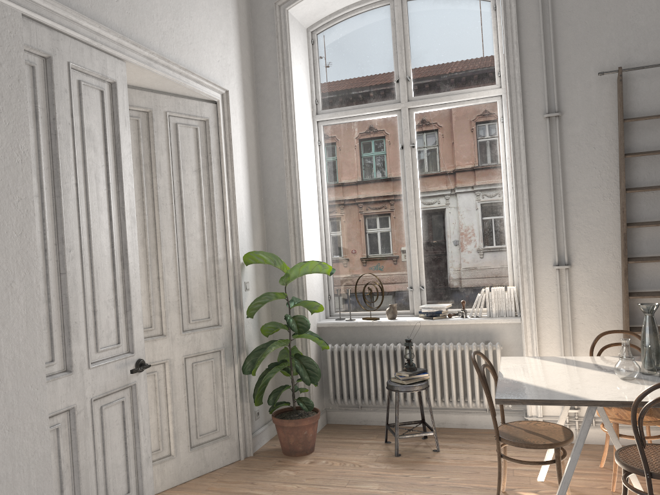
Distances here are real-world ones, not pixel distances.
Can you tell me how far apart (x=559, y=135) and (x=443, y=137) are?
1.10 meters

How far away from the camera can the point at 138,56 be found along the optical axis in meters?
3.54

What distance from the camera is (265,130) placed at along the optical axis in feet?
16.8

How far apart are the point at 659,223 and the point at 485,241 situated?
1.38 meters

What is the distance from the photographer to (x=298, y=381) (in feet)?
15.1

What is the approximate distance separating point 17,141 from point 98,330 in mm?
1062

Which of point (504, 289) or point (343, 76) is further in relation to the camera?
point (343, 76)

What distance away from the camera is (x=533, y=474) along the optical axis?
12.7 ft

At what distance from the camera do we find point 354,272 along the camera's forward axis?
5.44 metres

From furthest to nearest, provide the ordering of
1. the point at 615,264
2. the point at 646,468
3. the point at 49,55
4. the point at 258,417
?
the point at 258,417 > the point at 615,264 > the point at 49,55 > the point at 646,468

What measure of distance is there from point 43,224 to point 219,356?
1.94 m

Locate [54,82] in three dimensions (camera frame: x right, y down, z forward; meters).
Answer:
(-1.39, -0.86, 2.89)

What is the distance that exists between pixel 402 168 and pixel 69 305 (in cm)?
325

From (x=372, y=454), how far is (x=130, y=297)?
7.40 feet

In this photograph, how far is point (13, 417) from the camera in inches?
99.5

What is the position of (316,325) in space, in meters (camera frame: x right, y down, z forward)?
(-0.13, 0.67, 5.22)

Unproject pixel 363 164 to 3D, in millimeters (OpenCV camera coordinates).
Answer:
(319, -826, 5381)

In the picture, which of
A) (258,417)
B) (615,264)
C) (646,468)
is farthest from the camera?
(258,417)

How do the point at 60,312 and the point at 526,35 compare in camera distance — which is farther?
the point at 526,35

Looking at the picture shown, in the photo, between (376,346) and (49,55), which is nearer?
(49,55)

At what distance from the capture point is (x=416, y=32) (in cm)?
520

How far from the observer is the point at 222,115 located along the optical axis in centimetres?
451

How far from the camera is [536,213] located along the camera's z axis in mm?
4436
